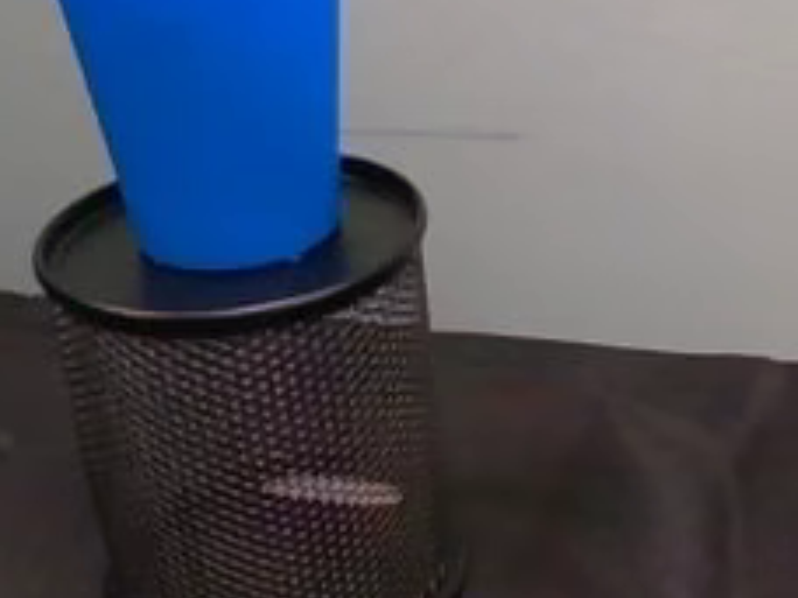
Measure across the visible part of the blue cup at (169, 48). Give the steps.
Actual size ≈ 5.1 cm
Edges: (75, 48), (337, 48)
Size in pixels = 337 − 75 = 262 px
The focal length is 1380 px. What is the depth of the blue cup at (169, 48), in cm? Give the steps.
Depth = focal length × actual size / size in pixels = 1380 × 5.1 / 262 = 26.9 cm
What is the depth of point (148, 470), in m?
0.287
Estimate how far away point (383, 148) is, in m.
0.765
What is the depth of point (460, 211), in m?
0.773
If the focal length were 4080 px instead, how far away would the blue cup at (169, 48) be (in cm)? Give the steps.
Depth = focal length × actual size / size in pixels = 4080 × 5.1 / 262 = 79.4 cm
